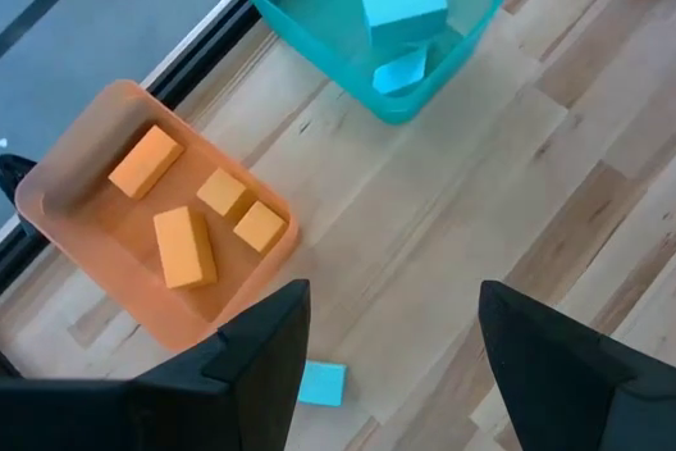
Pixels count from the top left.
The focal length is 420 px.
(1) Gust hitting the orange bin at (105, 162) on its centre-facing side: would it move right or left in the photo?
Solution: left
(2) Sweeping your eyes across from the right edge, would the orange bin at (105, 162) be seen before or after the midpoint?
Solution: after
